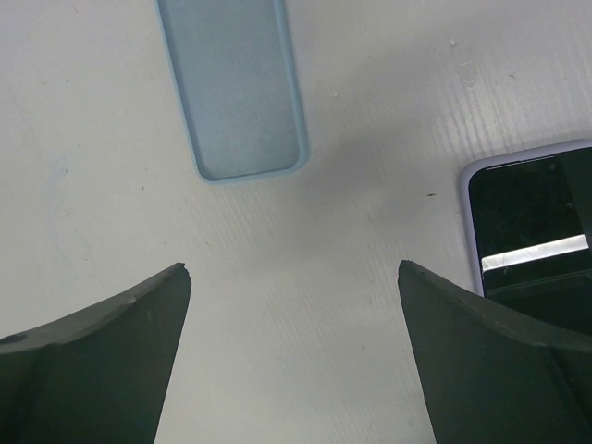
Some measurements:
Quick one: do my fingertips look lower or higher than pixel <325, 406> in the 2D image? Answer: higher
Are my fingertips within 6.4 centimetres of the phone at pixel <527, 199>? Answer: no
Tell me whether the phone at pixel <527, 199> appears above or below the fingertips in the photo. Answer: above
